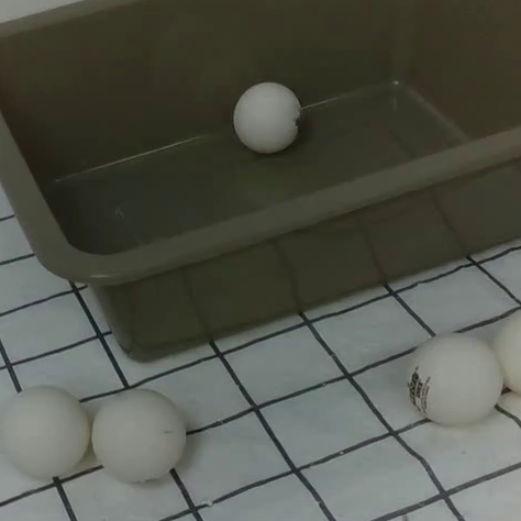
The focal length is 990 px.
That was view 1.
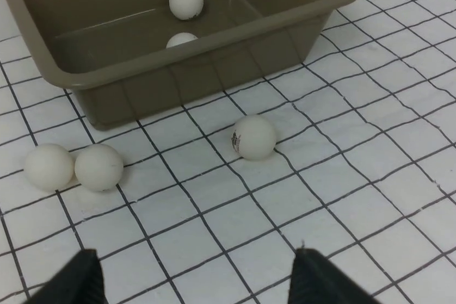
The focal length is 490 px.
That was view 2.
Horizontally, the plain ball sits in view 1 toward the right.
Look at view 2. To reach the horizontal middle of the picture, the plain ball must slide right.
